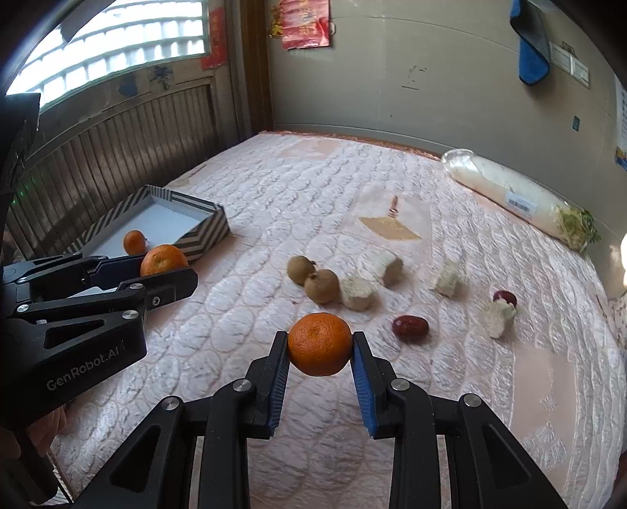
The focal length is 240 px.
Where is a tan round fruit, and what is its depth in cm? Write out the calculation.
Pixel: (323, 283)
Edges: (304, 292), (338, 282)
Size in pixels = sqrt((338 - 304)^2 + (292 - 282)^2) = 35 px
True size ≈ 2.8 cm
Distance = focal length * true size / size in pixels = 240 * 2.8 / 35 = 19.2 cm
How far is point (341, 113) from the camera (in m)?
0.636
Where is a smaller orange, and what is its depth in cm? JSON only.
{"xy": [166, 257], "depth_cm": 13.0}
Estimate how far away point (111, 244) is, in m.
0.269
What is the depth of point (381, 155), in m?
0.437
